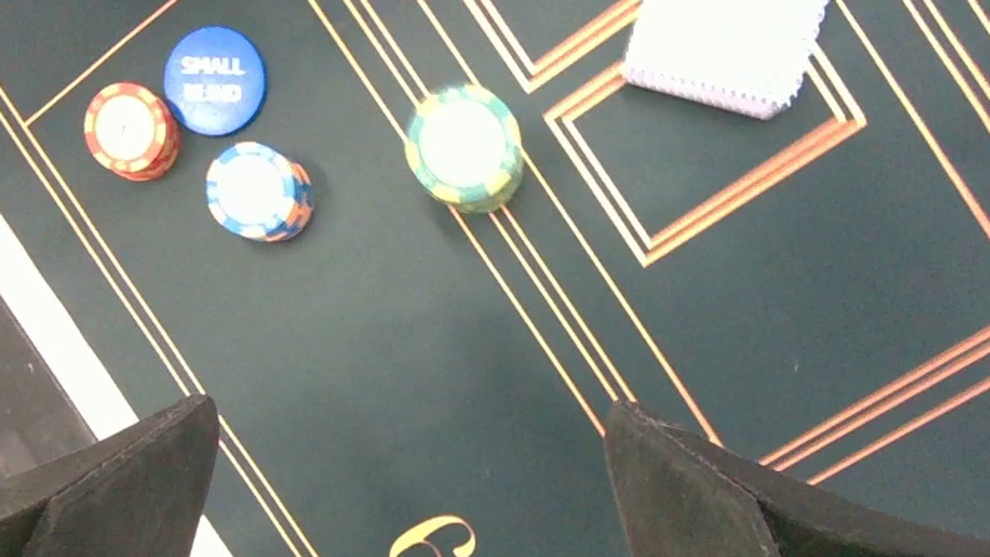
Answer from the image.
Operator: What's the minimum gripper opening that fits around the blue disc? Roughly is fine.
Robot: ~5 cm.
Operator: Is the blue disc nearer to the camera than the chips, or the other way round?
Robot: The chips.
